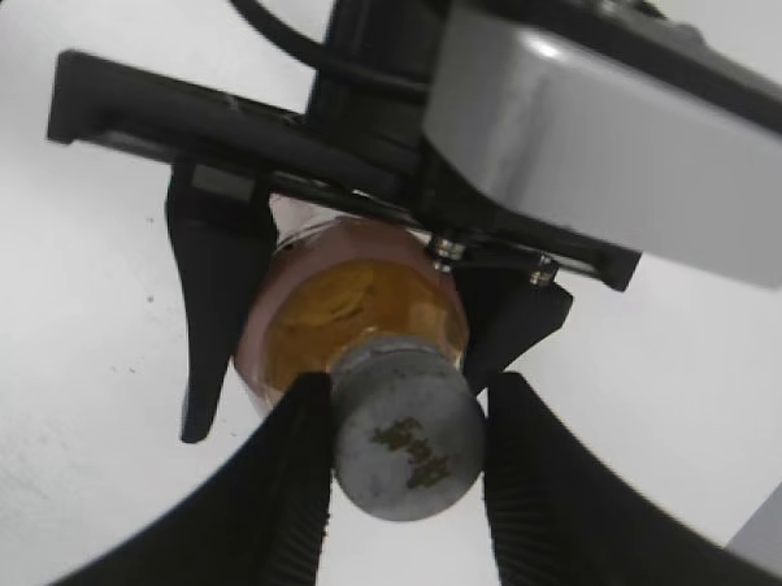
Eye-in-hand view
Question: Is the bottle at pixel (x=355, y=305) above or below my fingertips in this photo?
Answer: above

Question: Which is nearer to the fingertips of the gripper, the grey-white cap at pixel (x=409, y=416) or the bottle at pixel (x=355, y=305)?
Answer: the grey-white cap

